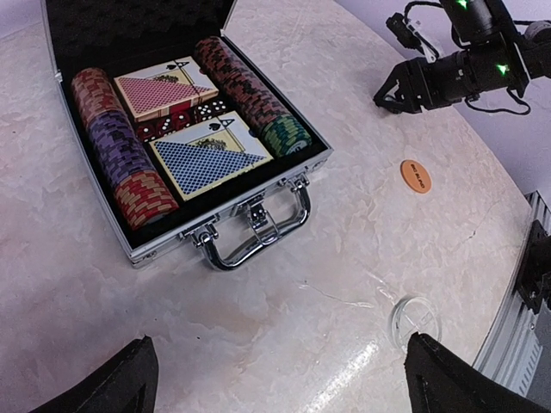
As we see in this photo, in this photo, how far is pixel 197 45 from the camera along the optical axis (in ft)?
0.985

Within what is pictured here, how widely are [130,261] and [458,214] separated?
0.385 meters

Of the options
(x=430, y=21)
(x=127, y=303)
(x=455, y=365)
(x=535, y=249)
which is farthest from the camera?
(x=430, y=21)

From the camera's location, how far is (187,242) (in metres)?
0.234

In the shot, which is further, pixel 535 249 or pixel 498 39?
pixel 535 249

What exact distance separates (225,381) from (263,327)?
0.051 meters

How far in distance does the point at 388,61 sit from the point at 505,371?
540mm

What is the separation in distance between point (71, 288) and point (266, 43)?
39.5cm

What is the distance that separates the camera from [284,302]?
0.236m

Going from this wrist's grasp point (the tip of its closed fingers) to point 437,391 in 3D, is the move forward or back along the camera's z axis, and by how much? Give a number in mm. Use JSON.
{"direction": "back", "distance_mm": 23}

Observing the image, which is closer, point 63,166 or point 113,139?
point 113,139

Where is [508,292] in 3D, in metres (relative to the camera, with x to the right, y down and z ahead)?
(0.322, 0.119, 0.325)

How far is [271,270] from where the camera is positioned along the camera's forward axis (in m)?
0.246

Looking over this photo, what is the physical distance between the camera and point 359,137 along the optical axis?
360 mm

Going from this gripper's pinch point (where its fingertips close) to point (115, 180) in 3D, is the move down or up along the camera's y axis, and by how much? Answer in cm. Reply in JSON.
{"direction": "up", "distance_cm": 7.0}

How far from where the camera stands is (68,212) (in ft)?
0.693

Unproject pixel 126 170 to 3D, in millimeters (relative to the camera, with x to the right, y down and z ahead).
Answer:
(-107, -26, 199)

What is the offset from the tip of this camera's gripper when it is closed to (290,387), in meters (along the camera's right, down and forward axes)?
(0.009, 0.087, 0.110)

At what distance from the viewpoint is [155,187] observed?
0.661ft

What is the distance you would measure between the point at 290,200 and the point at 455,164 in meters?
0.297

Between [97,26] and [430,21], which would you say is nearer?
[97,26]

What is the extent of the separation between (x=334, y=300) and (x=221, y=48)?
27.8 cm

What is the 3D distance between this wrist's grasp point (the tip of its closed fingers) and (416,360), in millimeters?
46

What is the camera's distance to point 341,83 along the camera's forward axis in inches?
16.01

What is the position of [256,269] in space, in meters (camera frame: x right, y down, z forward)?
(-0.016, 0.051, 0.242)

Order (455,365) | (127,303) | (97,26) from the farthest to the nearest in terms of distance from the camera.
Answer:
(97,26), (127,303), (455,365)

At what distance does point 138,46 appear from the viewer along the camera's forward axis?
10.49 inches
